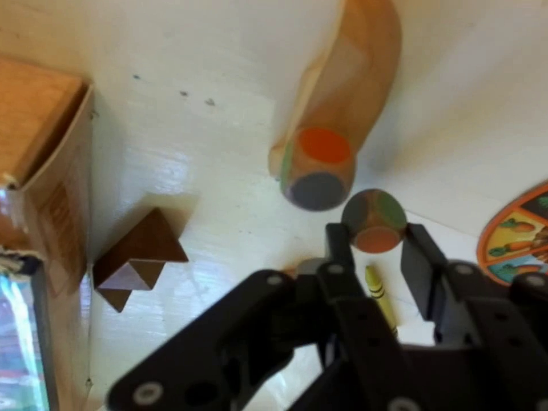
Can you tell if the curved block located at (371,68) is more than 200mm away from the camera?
no

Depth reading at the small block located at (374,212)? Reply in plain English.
In this image, the depth of the small block located at (374,212) is roughly 153mm.

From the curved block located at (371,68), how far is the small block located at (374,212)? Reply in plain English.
The 3D distance between the curved block located at (371,68) and the small block located at (374,212) comes to 58mm.

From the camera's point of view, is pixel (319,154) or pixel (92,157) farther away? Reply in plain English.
Of the pair pixel (92,157) and pixel (319,154), the one farther out is pixel (92,157).

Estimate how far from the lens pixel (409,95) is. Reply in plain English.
From the viewpoint of this photo, pixel (409,95) is 144mm away.

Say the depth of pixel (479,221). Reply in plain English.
In camera coordinates, pixel (479,221) has a depth of 191mm.

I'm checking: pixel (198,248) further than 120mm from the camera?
yes

